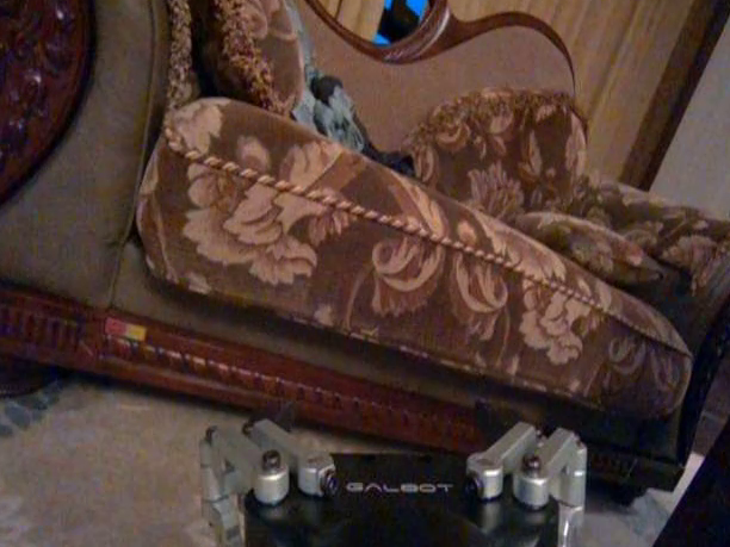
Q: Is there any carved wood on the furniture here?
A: Yes, there is.
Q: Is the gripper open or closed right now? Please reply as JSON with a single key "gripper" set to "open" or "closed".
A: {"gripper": "open"}
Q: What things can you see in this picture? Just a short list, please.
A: A sofa, cushions, a rug or carpet, curtains and a robot gripper
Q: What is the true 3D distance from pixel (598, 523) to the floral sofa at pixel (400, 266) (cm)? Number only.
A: 92.9
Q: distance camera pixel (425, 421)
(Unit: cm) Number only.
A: 85.8
